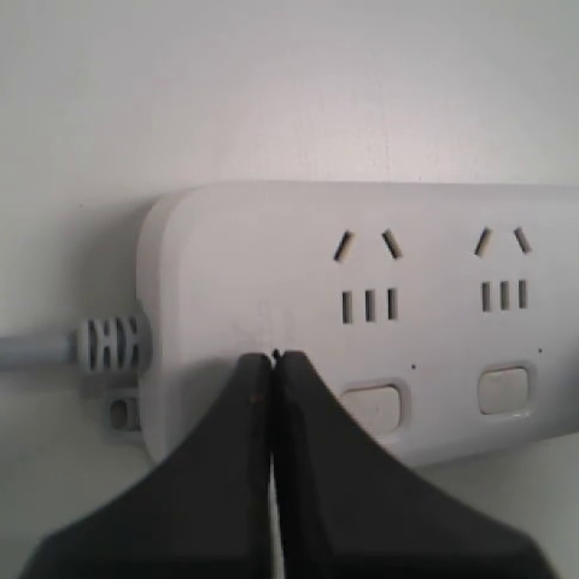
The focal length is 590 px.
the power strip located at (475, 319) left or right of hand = right
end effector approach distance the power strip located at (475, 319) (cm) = 3.8
